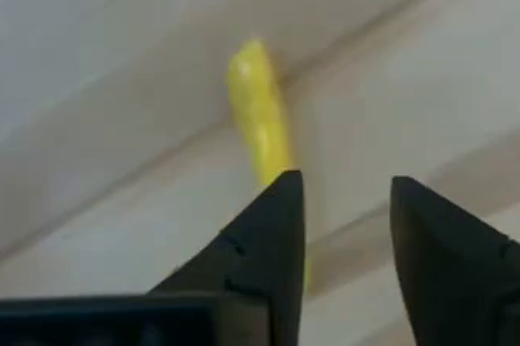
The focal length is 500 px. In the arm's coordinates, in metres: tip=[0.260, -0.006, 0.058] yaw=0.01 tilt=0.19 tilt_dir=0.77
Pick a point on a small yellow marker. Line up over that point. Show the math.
Small yellow marker: at (258, 120)
Spot straight below the gripper: (316, 132)
Gap right in the image ≈ -0.019 m
Gap up in the image ≈ 0.006 m
Image right, in the arm's axes = (cos(yaw), sin(yaw)) = (cos(0.01), sin(0.01)) = (1.000, 0.010)
Image up, in the arm's axes = (-sin(yaw), cos(yaw)) = (-0.010, 1.000)
Move = gap right * image right + gap up * image up = -0.019 * (1.000, 0.010) + 0.006 * (-0.010, 1.000) = (-0.019, 0.006) m
Target = tip + move = (0.260, -0.006) + (-0.019, 0.006) = (0.241, 0.000) m
Distance to move = sqrt((-0.019)^2 + 0.006^2) = 0.01992 m
Lined up before the move (within 0.02 m)? 0.01992 < 0.02, so yes
